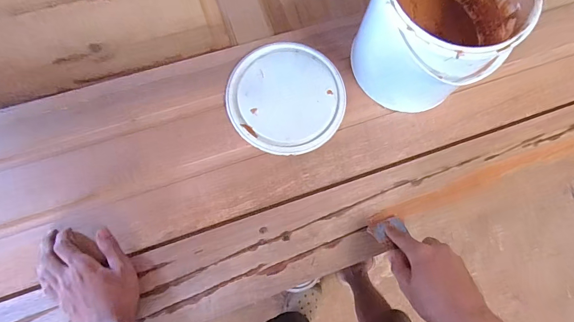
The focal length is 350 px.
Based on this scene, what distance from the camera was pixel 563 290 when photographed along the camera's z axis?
1.395 meters

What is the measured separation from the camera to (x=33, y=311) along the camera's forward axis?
1.517 feet

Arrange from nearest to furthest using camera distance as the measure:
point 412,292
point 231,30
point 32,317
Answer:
point 412,292 → point 32,317 → point 231,30

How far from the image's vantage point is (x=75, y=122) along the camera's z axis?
0.521 metres

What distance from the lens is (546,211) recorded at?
1415 millimetres

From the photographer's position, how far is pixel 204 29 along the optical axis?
0.595 metres

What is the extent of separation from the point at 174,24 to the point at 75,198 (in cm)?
31.4

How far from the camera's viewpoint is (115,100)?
52.3 centimetres

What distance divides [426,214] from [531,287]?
1266 mm

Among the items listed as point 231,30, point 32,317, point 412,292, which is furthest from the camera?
point 231,30

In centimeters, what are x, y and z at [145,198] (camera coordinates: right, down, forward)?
(-19.7, 5.3, 50.0)

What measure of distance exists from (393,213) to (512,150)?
0.711 feet

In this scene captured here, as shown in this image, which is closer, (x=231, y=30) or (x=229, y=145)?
(x=229, y=145)

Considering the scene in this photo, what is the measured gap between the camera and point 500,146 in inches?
20.54

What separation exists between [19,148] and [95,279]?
233 millimetres

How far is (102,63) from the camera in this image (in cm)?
57.9

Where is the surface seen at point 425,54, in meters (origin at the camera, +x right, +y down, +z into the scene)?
(0.154, -0.119, 0.375)

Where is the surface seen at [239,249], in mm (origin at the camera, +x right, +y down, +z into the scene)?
(-65, 122, 486)

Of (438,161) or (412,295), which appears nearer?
(412,295)

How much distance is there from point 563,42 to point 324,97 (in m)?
0.424

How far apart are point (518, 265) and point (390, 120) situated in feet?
4.132

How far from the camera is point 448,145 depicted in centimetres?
52.4

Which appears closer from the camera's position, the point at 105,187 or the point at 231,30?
the point at 105,187
